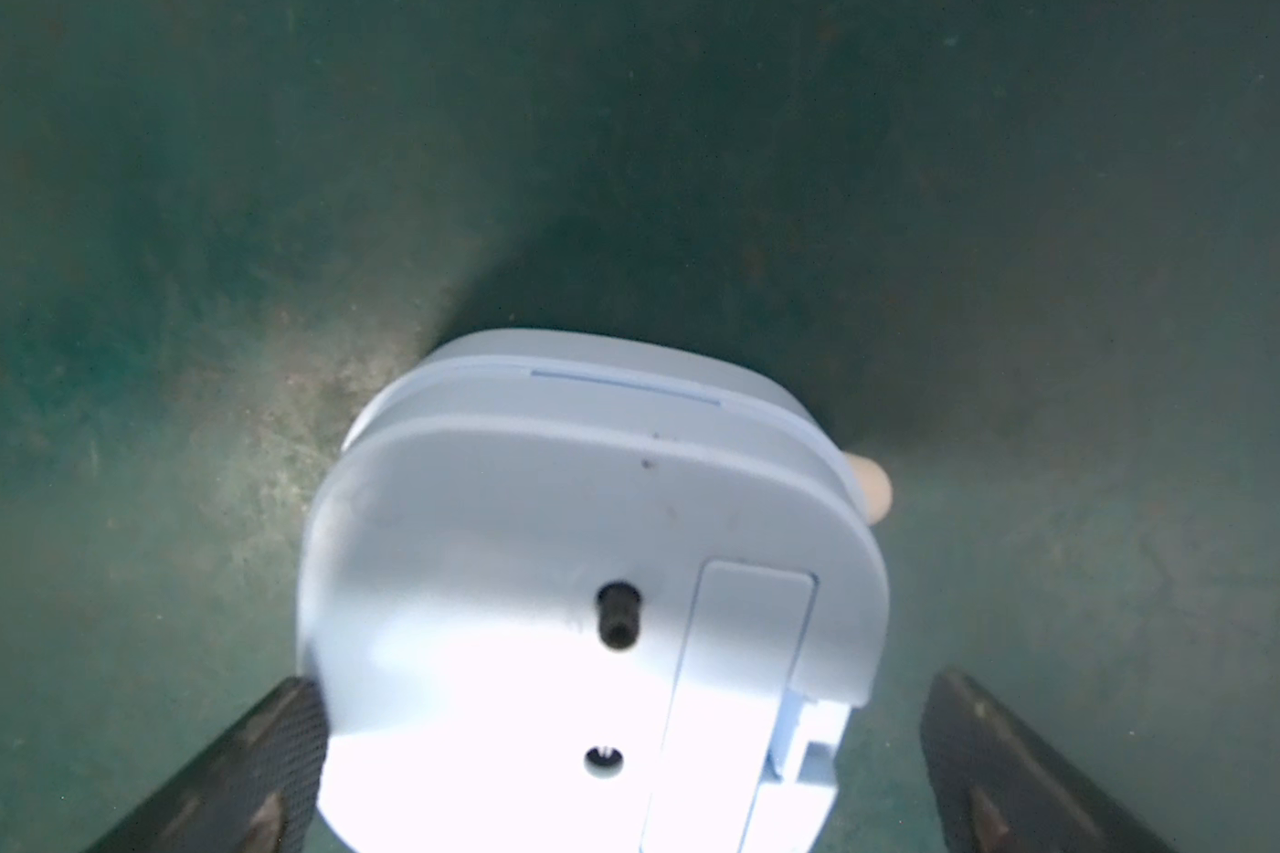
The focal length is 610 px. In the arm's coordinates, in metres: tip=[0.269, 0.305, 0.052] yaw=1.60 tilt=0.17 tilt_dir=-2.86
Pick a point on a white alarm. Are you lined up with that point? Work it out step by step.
White alarm: at (593, 584)
Where the gripper would land: (613, 716)
Offset right in the picture ~ -0.003 m
Offset up in the picture ~ 0.023 m
Picture right, in the arm's axes = (cos(yaw), sin(yaw)) = (cos(1.60), sin(1.60)) = (-0.029, 1.000)
Picture up, in the arm's axes = (-sin(yaw), cos(yaw)) = (-1.000, -0.029)
Move = offset right * picture right + offset up * picture up = -0.003 * (-0.029, 1.000) + 0.023 * (-1.000, -0.029) = (-0.023, -0.004) m
New position = tip + move = (0.269, 0.305) + (-0.023, -0.004) = (0.246, 0.301) m
Distance to move = sqrt((-0.023)**2 + (-0.004)**2) = 0.023 m
Lined up (within 0.02 m)? 0.023 >= 0.02, so no
